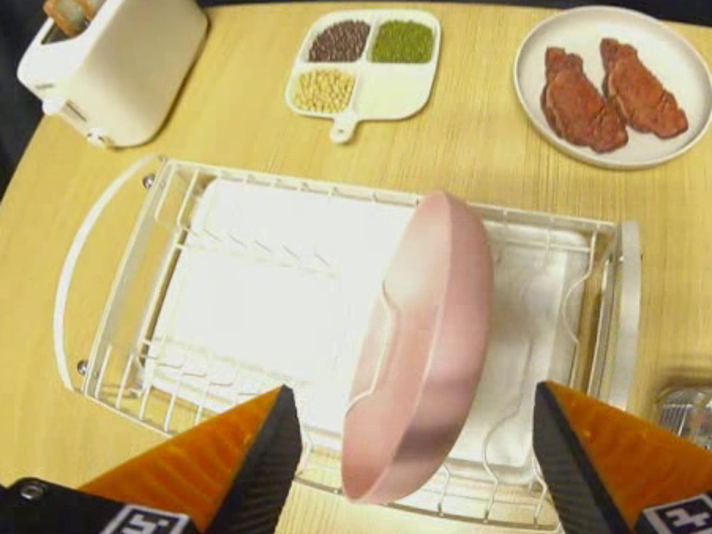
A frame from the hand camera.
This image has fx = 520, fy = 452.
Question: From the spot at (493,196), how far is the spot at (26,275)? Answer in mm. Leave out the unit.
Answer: 519

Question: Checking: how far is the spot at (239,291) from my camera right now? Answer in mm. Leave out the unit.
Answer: 445

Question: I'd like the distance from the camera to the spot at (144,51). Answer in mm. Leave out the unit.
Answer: 459

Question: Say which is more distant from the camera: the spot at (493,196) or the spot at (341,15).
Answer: spot at (341,15)

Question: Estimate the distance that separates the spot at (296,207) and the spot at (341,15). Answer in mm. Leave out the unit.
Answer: 273

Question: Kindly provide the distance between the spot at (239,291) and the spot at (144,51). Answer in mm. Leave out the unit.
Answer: 297

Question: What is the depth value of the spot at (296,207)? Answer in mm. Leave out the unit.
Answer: 452

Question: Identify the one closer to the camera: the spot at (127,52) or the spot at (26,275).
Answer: spot at (127,52)

